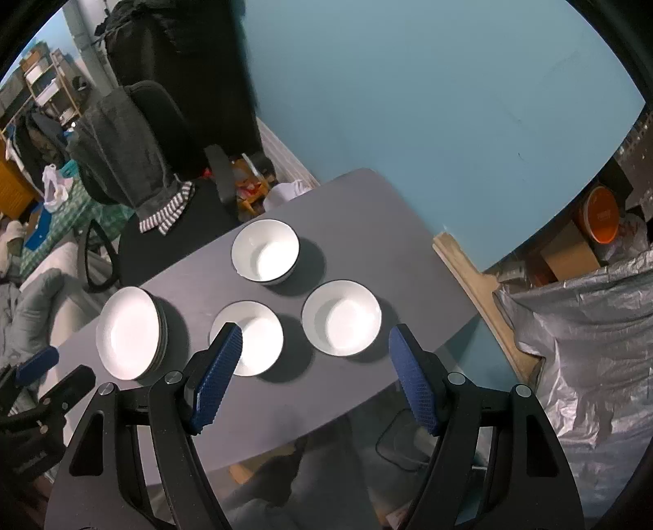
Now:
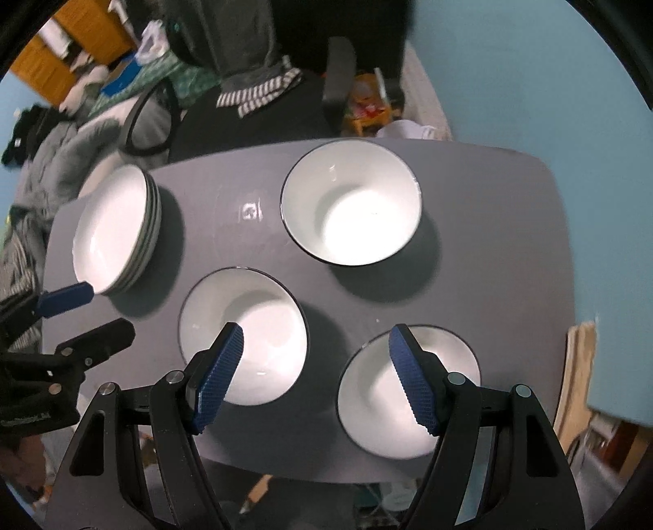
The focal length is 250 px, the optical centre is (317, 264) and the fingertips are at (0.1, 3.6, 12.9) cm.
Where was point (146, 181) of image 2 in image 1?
[146, 291]
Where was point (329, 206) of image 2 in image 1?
[257, 259]
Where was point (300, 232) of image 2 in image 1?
[251, 276]
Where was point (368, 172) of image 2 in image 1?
[268, 234]
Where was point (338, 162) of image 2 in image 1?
[252, 236]
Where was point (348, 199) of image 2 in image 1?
[264, 251]
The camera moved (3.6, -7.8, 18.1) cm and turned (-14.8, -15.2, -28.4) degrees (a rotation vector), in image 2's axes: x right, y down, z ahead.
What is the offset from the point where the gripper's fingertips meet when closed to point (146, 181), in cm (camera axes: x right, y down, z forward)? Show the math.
Same point in image 1: (146, 291)
Lens distortion: large, but it mostly cancels out here
Corrected for the turn = (146, 291) rotated by (14.8, 15.2, 28.4) degrees = (245, 166)
Parallax in x = 245 − 146 = 99 px
Pixels from centre = 245 − 317 = -72 px
Depth = (focal length × move right − pixels from centre × move ahead) / parallax = (250 × 3.6 − (-72) × 18.1) / 99 = (900 − (-1303.2)) / 99 = 2203.2 / 99 = 22.3 cm
Right of the camera ≈ -19.3 cm
Down from the camera ≈ -9.3 cm
Offset = (right, down, depth) − fingertips = (-19.3, -9.3, 22.3) − (0.1, 3.6, 12.9) = (-19.4, -12.9, 9.4) cm
Between the fingers? no
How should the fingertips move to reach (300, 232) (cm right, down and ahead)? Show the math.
Same point in image 1: (251, 276)
Lens distortion: small
Corrected for the turn = (251, 276) rotated by (14.8, 15.2, 28.4) degrees = (334, 197)
Parallax in y = 197 − 232 = -35 px
Pixels from centre = 197 − 264 = -67 px
Depth = (focal length × move down − pixels from centre × move ahead) / parallax = (250 × (-7.8) − (-67) × 18.1) / (-35) = (-1950 − (-1212.7)) / (-35) = -737.3 / (-35) = 21.1 cm
Right of the camera = (x − centre x) × depth / focal length = (300 − 317) × 21.1 / 250 = -1.4 cm
Down from the camera = (y − centre y) × depth / focal length = (232 − 264) × 21.1 / 250 = -2.7 cm
Offset = (right, down, depth) − fingertips = (-1.4, -2.7, 21.1) − (0.1, 3.6, 12.9) = (-1.5, -6.3, 8.2) cm
Between the fingers? no
